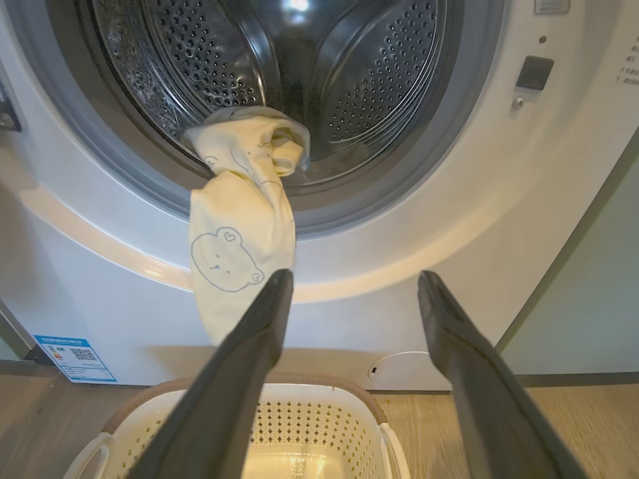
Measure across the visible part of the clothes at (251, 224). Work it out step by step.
Actual size ≈ 9.8 cm
Edge pixels: (188, 227), (295, 222)
Size in the image = √((295 − 188)² + (227 − 222)²) = 107 px
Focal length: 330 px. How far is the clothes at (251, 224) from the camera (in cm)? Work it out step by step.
Depth = focal length × actual size ÷ size in the image = 330 × 9.8 ÷ 107 = 30.2 cm
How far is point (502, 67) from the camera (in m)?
0.237
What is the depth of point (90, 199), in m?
0.284
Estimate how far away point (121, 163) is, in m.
0.267
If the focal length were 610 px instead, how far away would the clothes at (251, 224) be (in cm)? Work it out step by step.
Depth = focal length × actual size ÷ size in the image = 610 × 9.8 ÷ 107 = 55.9 cm
